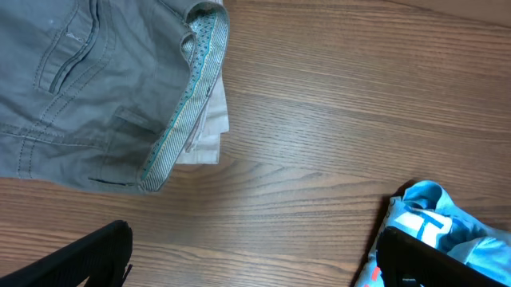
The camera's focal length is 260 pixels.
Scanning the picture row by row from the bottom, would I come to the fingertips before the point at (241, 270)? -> no
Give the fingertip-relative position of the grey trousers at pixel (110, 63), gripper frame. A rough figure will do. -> left: 6 inches, up: 1 inch and forward: 8 inches
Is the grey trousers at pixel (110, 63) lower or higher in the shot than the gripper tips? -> higher
